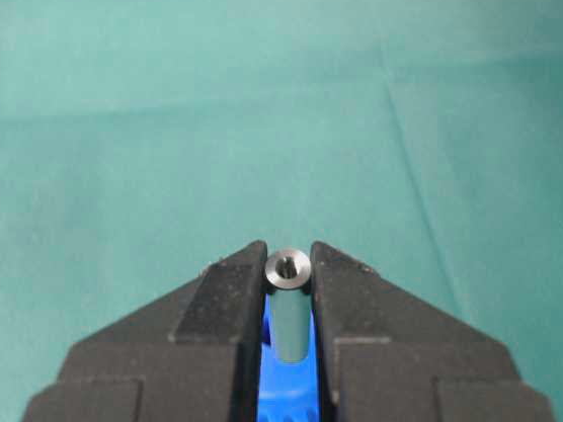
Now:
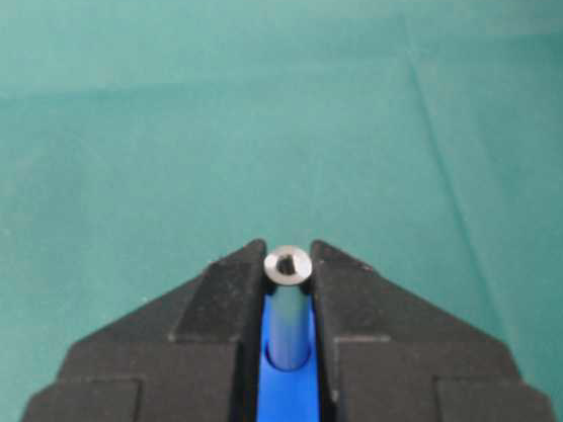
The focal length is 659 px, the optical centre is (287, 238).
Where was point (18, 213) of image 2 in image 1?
[43, 220]
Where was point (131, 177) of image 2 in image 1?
[141, 188]
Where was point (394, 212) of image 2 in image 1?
[370, 217]
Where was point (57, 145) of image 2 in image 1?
[75, 160]
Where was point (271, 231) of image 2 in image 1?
[265, 235]
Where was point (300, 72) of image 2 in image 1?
[289, 94]
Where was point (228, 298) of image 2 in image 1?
on the gripper
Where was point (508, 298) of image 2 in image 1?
[468, 290]
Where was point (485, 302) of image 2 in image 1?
[448, 294]
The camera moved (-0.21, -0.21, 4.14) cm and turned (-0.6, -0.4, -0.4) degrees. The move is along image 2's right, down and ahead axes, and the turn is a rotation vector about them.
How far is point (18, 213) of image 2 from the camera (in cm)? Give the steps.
In image 1: (43, 220)
Lens distortion: small
Corrected for the turn = (43, 220) rotated by (0.6, 0.4, 0.4) degrees = (48, 211)
Disparity in x = 48 - 18 = 30 px
Pixels from centre = 48 - 287 = -239 px
Depth = (focal length · move right - pixels from centre · move ahead) / disparity = (659 · (-0.21) - (-239) · 4.14) / 30 = (-138.39 - (-989.46)) / 30 = 851.07 / 30 = 28.4 cm
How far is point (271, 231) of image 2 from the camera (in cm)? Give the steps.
In image 1: (265, 235)
Lens distortion: small
Corrected for the turn = (265, 235) rotated by (0.6, 0.4, 0.4) degrees = (270, 228)
Disparity in y = 228 - 231 = -3 px, too small to triangulate
Depth by eye ≈ 27.1 cm
